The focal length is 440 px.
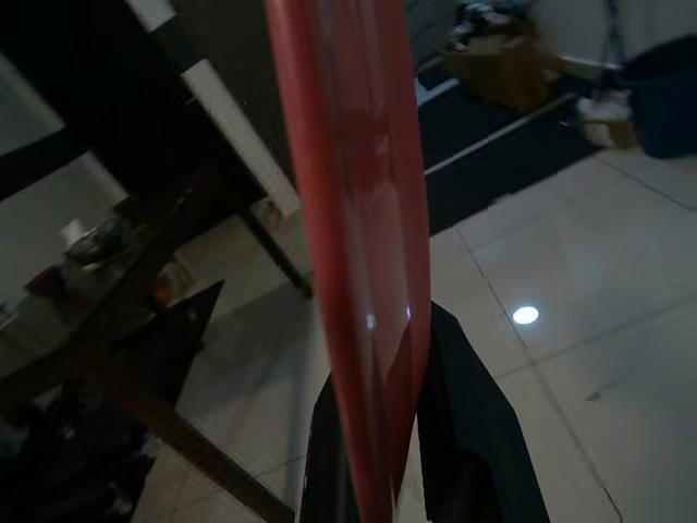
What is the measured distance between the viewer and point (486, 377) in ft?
0.266

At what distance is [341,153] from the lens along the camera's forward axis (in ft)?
0.214

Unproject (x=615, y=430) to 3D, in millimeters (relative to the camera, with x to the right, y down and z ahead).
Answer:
(512, 329, 848)

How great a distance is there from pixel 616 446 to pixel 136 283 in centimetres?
101.0

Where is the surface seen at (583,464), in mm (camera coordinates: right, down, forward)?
(442, 387, 834)

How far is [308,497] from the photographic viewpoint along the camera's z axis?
0.237ft

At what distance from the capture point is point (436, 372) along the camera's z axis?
0.250 feet

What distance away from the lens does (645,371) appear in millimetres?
897

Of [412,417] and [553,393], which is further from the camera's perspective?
[553,393]

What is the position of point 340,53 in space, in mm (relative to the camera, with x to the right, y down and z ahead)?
(-1, -31, 68)

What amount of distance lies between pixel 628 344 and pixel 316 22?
1.102 m

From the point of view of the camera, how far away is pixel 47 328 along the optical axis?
0.901 m

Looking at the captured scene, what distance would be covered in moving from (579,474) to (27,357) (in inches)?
41.41

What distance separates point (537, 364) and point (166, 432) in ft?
2.685

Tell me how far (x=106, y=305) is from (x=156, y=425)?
0.819 ft

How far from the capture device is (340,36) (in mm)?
68

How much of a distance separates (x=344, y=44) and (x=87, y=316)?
3.012 feet

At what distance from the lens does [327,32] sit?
6.3 cm

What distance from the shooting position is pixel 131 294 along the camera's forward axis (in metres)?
0.930
